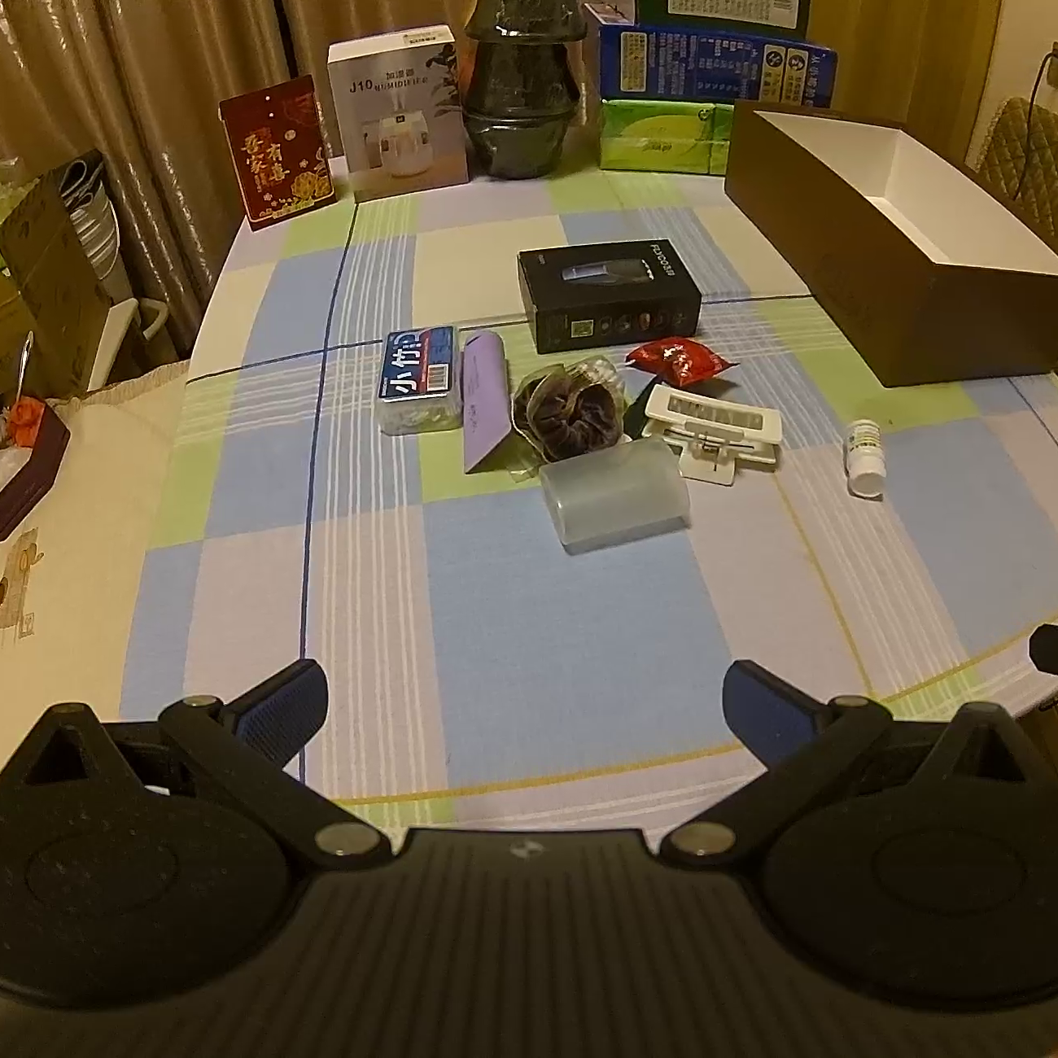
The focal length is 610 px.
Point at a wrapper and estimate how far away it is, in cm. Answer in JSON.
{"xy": [567, 407], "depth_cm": 34.3}
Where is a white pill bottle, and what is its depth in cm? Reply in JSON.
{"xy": [866, 458], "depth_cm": 33.8}
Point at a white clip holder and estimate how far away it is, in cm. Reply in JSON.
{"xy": [713, 433], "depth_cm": 34.9}
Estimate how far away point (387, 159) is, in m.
0.579
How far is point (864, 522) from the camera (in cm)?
33.9
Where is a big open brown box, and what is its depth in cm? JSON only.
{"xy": [905, 245], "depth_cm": 33.8}
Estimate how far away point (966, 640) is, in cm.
28.4
